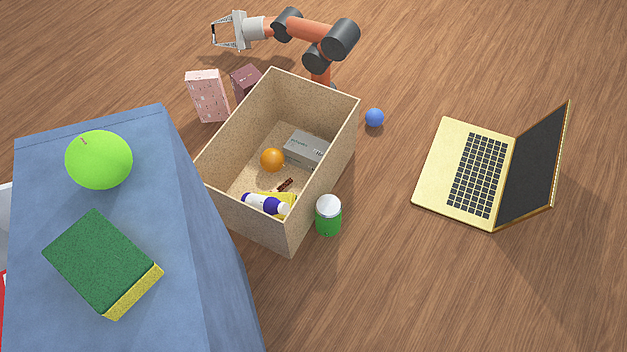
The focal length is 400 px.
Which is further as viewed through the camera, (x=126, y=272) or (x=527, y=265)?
(x=527, y=265)

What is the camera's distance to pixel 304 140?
1.12 meters

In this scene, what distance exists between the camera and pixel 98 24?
150.6cm

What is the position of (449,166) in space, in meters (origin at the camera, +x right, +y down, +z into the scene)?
(0.383, -0.027, 1.133)

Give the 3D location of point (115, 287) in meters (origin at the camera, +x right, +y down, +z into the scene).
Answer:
(-0.174, 0.098, 0.354)

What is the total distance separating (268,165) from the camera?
3.590 feet

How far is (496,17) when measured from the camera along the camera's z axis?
147.7cm

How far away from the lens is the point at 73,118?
126.9cm

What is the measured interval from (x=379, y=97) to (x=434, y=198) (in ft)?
1.28

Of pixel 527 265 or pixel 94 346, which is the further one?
pixel 527 265

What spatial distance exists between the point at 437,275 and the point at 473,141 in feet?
1.40

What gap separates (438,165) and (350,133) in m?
0.28

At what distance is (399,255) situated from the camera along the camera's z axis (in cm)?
101.3

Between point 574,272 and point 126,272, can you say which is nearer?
point 126,272

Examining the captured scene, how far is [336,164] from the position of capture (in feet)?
3.41

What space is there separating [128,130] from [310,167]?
66.5 cm

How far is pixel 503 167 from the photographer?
1127mm

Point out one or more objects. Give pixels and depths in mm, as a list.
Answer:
- can [328, 214]: 941 mm
- box [208, 95]: 1149 mm
- laptop [492, 172]: 1121 mm
- ball [374, 117]: 1181 mm
